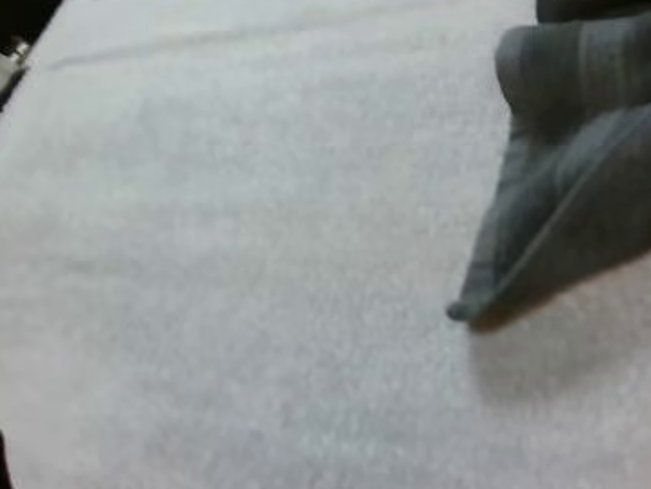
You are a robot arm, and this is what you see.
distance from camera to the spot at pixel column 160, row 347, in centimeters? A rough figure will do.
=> 61 cm
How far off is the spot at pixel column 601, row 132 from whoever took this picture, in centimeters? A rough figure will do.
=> 52 cm
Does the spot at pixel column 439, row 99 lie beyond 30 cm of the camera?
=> yes
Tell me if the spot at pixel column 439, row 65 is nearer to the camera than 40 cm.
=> no
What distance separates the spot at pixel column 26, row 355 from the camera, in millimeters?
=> 675 mm
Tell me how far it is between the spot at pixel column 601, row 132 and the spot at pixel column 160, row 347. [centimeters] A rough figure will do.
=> 26 cm
